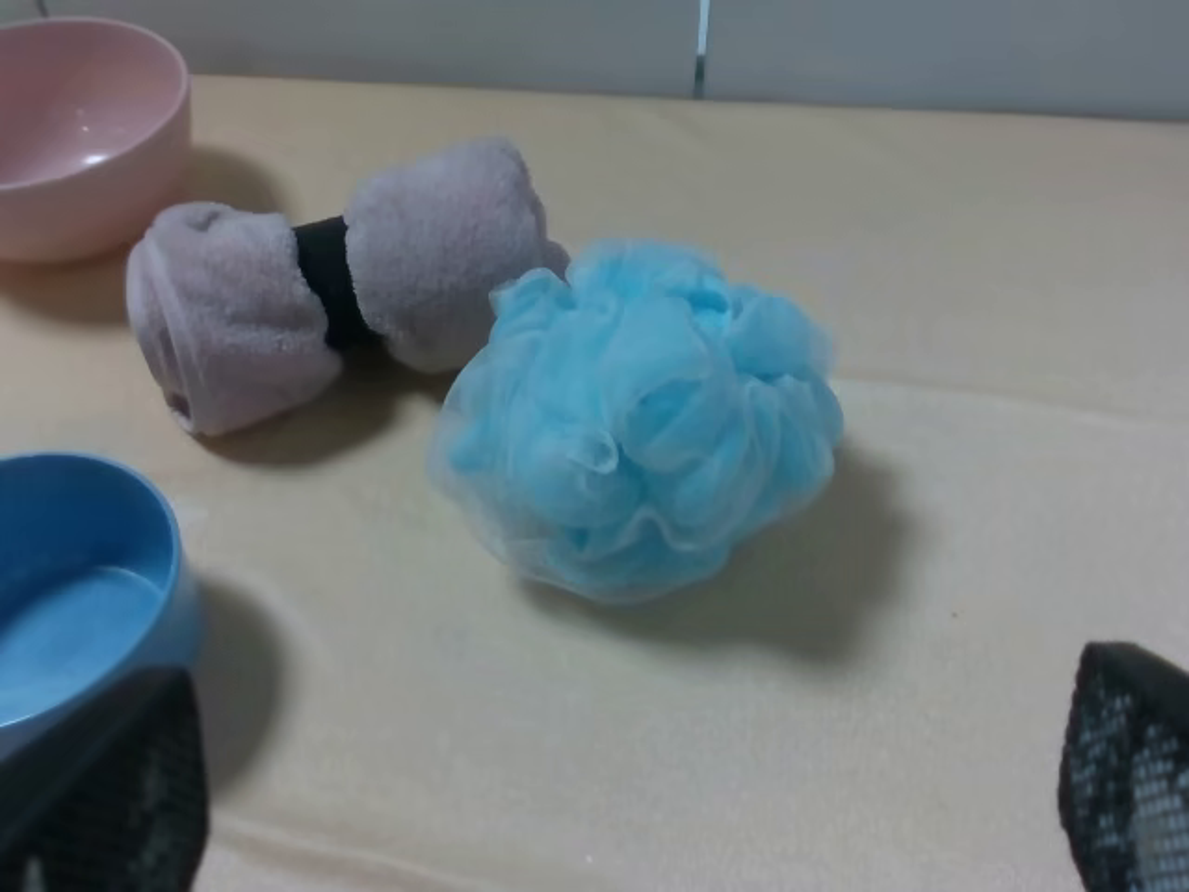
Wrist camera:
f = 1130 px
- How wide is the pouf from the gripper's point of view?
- approx. 13.0 centimeters
